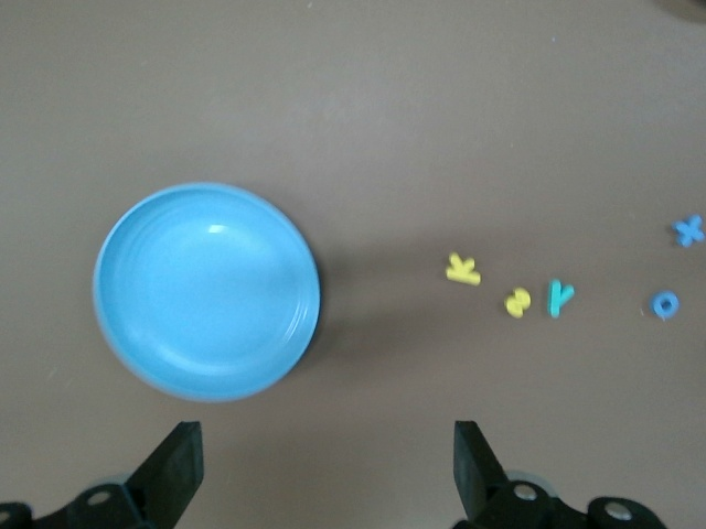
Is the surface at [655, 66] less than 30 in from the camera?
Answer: Yes.
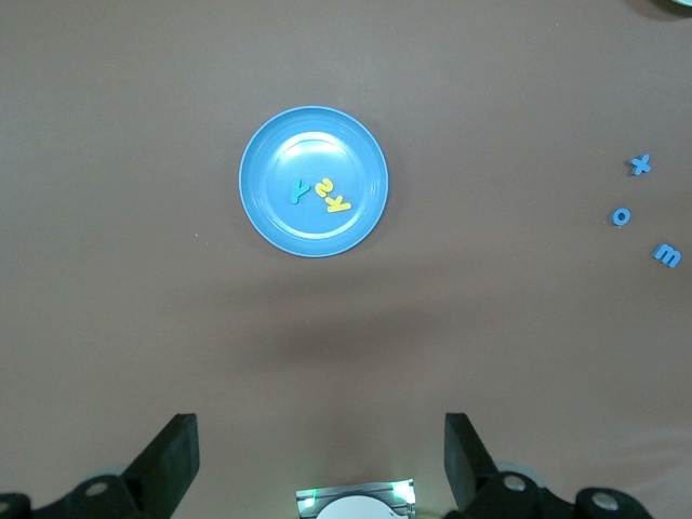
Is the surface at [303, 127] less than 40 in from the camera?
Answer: Yes.
